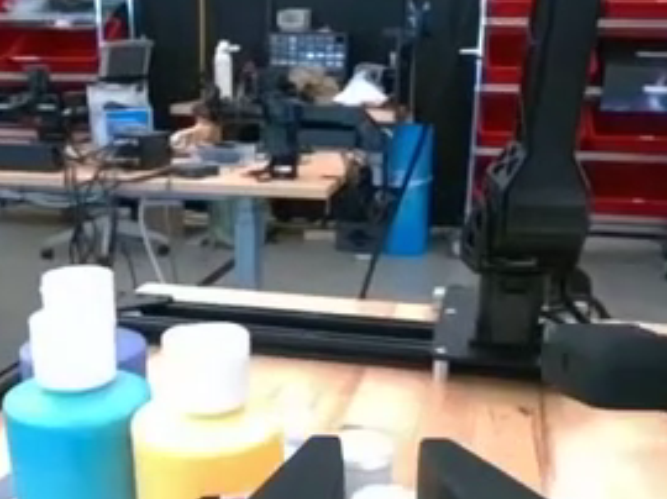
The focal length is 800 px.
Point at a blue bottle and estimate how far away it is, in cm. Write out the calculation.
Position in the image: (70, 408)
Opposite edges: (7, 430), (126, 435)
Apparent span = √((126 - 7)² + (435 - 430)²) = 119 px
Physical span ≈ 4.0 cm
Depth = focal length · physical span / apparent span = 800 · 4.0 / 119 = 26.9 cm
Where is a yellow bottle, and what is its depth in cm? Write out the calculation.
Position in the image: (208, 443)
Opposite edges: (133, 458), (283, 446)
Apparent span = √((283 - 133)² + (458 - 446)²) = 150 px
Physical span ≈ 4.6 cm
Depth = focal length · physical span / apparent span = 800 · 4.6 / 150 = 24.5 cm
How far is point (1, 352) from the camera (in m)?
3.030
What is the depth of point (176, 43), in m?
4.665
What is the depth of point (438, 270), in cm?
410.4
